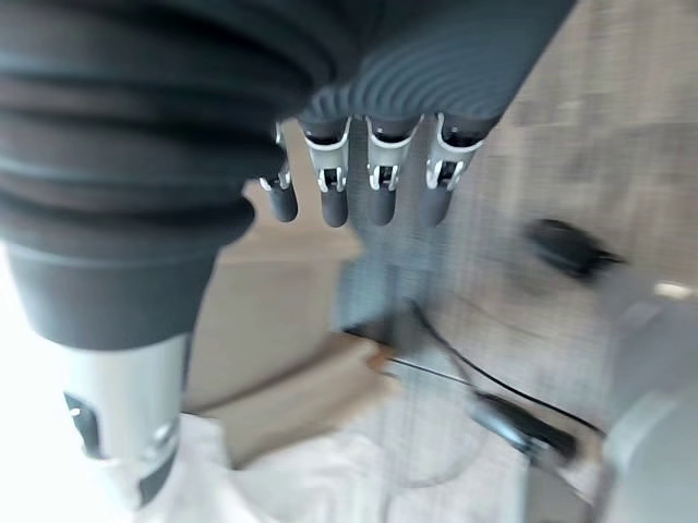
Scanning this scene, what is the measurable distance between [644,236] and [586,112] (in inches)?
7.68

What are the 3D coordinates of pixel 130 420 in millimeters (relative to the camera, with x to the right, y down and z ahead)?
(-43, 30, 74)

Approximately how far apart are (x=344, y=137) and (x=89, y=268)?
0.383ft

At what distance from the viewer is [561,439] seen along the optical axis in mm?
549

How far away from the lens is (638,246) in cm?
48.8

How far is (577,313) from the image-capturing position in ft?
1.777

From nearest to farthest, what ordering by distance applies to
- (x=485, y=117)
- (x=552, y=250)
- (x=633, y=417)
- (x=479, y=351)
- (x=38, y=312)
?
(x=38, y=312), (x=485, y=117), (x=633, y=417), (x=552, y=250), (x=479, y=351)

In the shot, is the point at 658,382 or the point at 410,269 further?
the point at 410,269

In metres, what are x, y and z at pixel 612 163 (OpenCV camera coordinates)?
(0.398, -0.167, 0.488)

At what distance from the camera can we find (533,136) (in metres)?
0.530

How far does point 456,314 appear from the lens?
0.647m

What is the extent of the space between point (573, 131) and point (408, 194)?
0.871 ft

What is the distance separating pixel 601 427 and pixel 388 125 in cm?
65.6

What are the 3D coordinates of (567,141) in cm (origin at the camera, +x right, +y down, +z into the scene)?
(34.9, -20.8, 51.0)

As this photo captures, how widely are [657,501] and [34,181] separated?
262 millimetres

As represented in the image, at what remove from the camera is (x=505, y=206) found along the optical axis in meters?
0.572

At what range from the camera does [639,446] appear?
0.624ft

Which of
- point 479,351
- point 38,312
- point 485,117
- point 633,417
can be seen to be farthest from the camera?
point 479,351

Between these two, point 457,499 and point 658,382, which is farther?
point 457,499

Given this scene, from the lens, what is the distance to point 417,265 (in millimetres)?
675

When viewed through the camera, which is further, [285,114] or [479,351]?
[479,351]

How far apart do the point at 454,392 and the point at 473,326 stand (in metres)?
0.144

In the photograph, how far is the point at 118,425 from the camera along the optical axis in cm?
7.3
